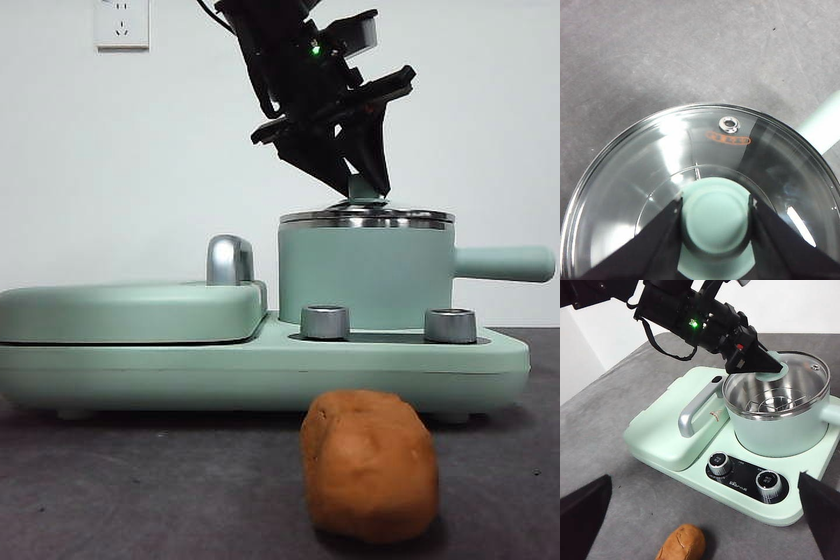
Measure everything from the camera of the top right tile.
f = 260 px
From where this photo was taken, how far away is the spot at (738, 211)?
It's roughly 108 millimetres from the lens.
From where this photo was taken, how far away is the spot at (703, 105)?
It's roughly 171 millimetres from the lens.
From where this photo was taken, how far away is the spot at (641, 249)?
It's roughly 80 millimetres from the lens.
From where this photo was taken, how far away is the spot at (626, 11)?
It's roughly 400 millimetres from the lens.
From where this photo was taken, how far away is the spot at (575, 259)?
It's roughly 143 millimetres from the lens.
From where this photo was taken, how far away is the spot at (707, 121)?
It's roughly 172 millimetres from the lens.
